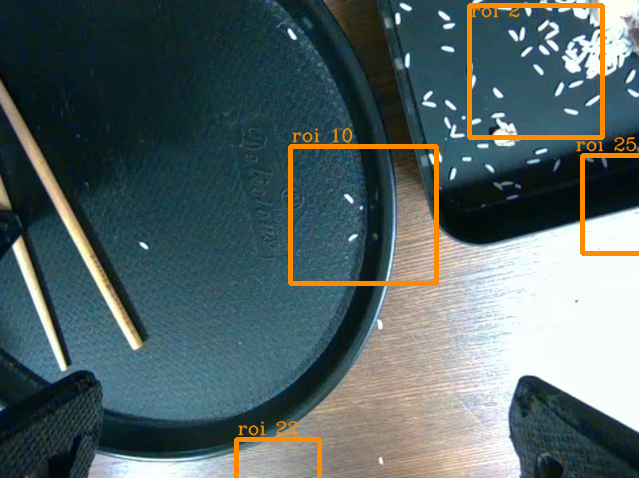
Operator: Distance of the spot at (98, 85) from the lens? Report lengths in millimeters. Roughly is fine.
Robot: 258 millimeters.
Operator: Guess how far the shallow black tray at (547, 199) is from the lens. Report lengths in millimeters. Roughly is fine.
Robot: 239 millimeters.
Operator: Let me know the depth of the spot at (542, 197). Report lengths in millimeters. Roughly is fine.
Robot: 242 millimeters.
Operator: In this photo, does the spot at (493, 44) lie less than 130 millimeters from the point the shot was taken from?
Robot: Nope.
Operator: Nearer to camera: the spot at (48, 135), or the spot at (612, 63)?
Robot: The spot at (612, 63).
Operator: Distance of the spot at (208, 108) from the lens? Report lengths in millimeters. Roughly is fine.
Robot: 253 millimeters.
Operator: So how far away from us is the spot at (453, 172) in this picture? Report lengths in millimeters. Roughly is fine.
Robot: 247 millimeters.
